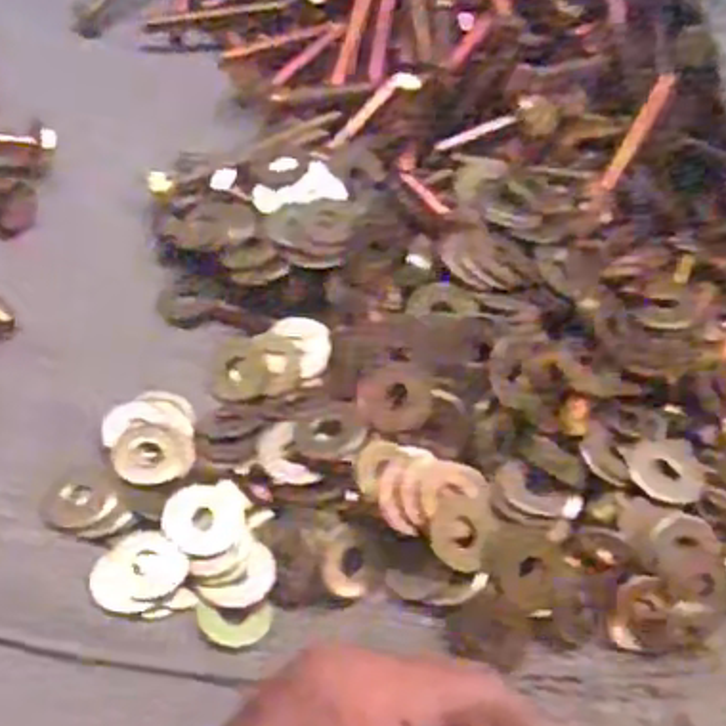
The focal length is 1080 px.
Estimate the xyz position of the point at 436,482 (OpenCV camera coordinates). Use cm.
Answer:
(2.0, 3.4, 30.6)

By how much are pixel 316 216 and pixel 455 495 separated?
0.105 meters

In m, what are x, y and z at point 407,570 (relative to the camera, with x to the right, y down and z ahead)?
(0.012, 0.057, 0.300)

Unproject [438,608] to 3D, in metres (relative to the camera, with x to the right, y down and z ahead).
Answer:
(0.020, 0.067, 0.296)

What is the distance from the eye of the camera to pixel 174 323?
355mm

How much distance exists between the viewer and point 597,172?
1.211 ft

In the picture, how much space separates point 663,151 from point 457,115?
0.069 m

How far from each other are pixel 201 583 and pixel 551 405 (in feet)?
0.373

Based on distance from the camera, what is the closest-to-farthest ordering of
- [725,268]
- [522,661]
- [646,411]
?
1. [522,661]
2. [646,411]
3. [725,268]

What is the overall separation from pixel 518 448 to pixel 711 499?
0.191ft

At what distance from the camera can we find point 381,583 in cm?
29.8

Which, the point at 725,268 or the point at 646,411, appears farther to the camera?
the point at 725,268

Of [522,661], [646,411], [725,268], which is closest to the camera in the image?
[522,661]

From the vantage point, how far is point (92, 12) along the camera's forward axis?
43.6 cm

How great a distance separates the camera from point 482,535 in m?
0.305

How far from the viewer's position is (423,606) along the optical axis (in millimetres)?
296

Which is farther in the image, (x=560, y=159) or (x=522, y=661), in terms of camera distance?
(x=560, y=159)

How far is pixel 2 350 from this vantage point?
13.18 inches

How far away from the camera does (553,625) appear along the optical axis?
0.304m

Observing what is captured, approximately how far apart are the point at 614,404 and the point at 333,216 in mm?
104

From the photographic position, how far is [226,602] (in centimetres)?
29.4

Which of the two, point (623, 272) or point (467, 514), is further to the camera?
point (623, 272)

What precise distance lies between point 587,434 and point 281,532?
0.094 m
